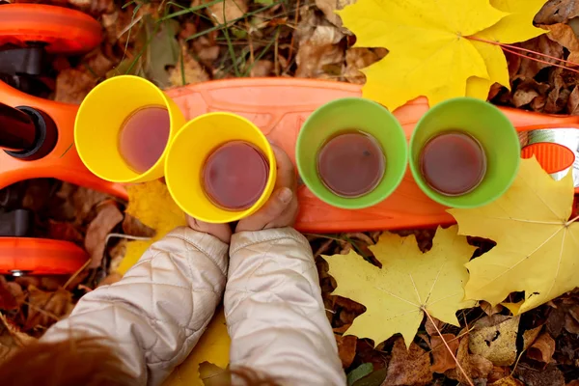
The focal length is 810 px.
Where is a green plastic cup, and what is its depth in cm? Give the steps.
Location: (487, 138)
Edge pixels: (435, 106), (506, 190)
Size in the image = √((506 − 435)² + (190 − 106)²) = 110 px
Actual size ≈ 8.1 cm
Depth = focal length × actual size / size in the image = 810 × 8.1 / 110 = 59.6 cm
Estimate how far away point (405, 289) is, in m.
0.650
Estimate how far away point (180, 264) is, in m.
0.640
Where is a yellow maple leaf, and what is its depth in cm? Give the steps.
Location: (403, 283)
Edge pixels: (336, 294), (471, 256)
Size in the image = √((471 − 336)² + (294 − 256)²) = 140 px
Actual size ≈ 11.3 cm
Depth = focal length × actual size / size in the image = 810 × 11.3 / 140 = 65.4 cm
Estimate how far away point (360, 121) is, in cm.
61.5
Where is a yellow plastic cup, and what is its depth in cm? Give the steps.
Location: (197, 155)
Edge pixels: (185, 212), (235, 115)
Size in the image = √((235 − 185)² + (212 − 115)²) = 109 px
Actual size ≈ 8.3 cm
Depth = focal length × actual size / size in the image = 810 × 8.3 / 109 = 61.7 cm
